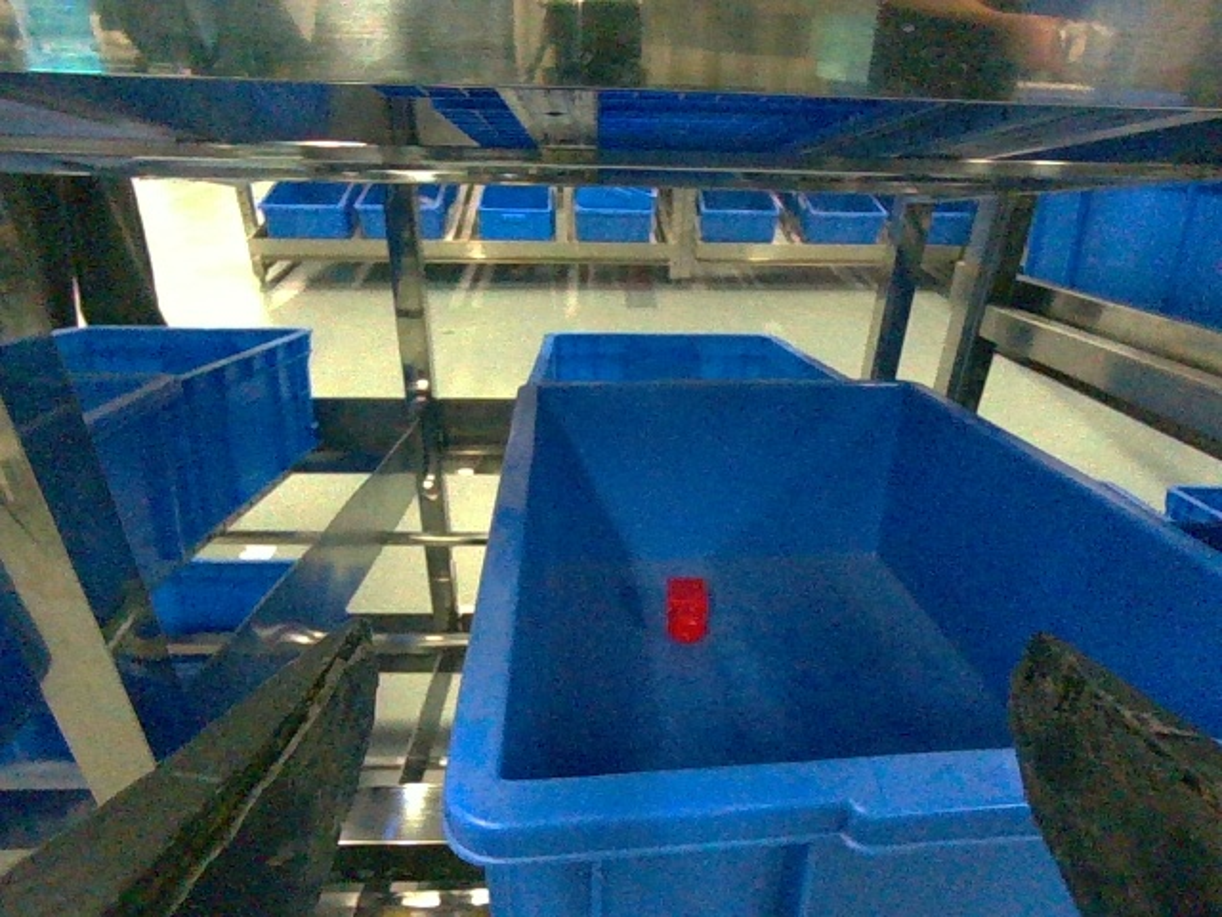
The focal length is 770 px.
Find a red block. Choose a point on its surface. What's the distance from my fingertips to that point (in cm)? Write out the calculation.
Where the fingertips would meet: pixel (691, 646), depth ≈ 10.1 cm
Red block: pixel (688, 608), depth ≈ 58.9 cm
Ahead = object depth - fingertip depth = 58.9 - 10.1 = 48.8 cm
Right of the fingertips ≈ 4.1 cm
Down from the fingertips ≈ 8.1 cm
Total distance = √(ahead² + right² + down²) = √(48.8² + 4.1² + 8.1²) = 49.6 cm
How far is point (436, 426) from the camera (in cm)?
110.3
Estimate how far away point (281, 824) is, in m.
0.076
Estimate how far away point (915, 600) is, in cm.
65.4
